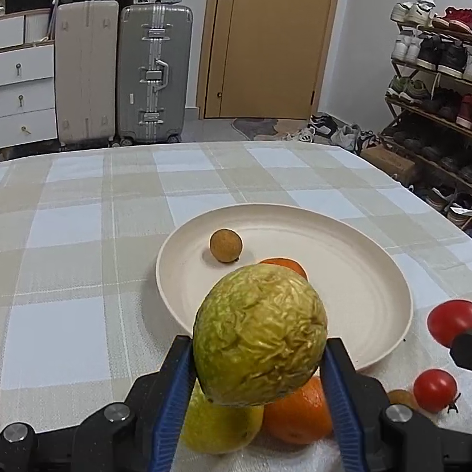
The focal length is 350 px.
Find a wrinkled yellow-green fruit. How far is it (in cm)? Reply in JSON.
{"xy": [261, 320], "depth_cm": 10.9}
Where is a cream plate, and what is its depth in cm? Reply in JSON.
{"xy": [359, 284], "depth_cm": 33.9}
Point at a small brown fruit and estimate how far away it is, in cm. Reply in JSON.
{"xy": [224, 243], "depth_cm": 33.9}
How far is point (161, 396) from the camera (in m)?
0.08
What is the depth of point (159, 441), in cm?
7.1
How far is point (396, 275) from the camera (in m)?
0.34
